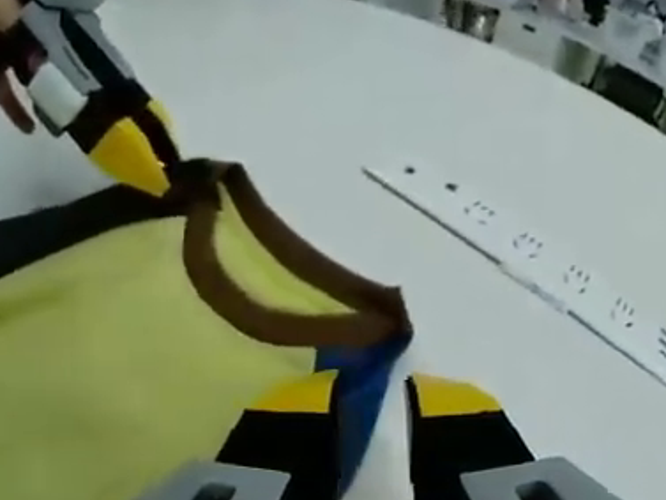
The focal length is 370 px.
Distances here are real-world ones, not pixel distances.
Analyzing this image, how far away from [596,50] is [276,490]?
7.010 feet

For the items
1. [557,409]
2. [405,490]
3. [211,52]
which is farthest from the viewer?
[211,52]

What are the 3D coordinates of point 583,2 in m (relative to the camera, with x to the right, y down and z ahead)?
(3.954, -3.916, 4.008)

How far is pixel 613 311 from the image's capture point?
19.1 centimetres

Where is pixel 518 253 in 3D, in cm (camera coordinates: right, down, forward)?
(12.1, 0.4, 22.5)

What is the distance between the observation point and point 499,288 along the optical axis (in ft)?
0.665

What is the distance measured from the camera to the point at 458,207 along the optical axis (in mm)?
253

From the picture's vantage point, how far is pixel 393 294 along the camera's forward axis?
17.8cm

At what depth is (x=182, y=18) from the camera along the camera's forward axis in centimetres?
62.6

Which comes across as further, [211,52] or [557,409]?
[211,52]

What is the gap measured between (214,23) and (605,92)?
2.848m

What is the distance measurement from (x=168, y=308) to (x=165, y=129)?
0.379 feet

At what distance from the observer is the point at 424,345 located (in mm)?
175

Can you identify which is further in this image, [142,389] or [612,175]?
[612,175]

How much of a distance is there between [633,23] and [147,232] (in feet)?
7.098

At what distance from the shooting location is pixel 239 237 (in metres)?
0.205

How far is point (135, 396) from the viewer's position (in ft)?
0.439

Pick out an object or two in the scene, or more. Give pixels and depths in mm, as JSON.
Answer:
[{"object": "white power strip", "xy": [550, 276], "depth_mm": 212}]
